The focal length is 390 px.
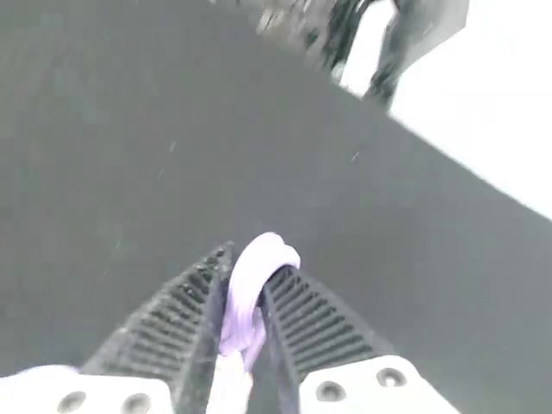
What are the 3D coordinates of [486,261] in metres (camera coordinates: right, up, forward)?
(0.169, -0.046, 0.309)

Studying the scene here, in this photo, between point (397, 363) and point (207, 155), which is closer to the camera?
point (397, 363)

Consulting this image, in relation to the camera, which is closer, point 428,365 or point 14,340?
point 14,340

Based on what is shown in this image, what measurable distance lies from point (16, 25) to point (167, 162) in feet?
0.382

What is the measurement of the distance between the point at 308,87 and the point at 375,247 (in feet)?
0.401

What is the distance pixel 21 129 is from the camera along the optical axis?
217mm

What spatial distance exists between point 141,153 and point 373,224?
16.1cm

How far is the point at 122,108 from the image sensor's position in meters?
0.238

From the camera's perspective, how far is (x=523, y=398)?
0.296 meters

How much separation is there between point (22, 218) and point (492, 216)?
1.084ft

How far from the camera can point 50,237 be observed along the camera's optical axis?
0.212 metres

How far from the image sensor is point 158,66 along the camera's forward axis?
250 millimetres

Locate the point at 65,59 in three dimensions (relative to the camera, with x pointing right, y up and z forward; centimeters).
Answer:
(-12.2, 8.6, 23.3)

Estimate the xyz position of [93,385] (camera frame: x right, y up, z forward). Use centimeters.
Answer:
(-3.4, -3.4, 7.4)

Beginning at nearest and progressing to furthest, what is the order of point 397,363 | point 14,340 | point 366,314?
point 397,363 < point 14,340 < point 366,314

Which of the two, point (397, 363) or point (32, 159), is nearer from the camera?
point (397, 363)

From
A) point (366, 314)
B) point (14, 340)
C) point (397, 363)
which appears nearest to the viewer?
point (397, 363)

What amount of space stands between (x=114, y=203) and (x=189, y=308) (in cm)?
14.4

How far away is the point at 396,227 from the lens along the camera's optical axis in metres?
0.281

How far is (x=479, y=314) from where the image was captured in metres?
0.298

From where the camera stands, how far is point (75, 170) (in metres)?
0.223

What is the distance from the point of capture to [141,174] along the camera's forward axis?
0.235 meters
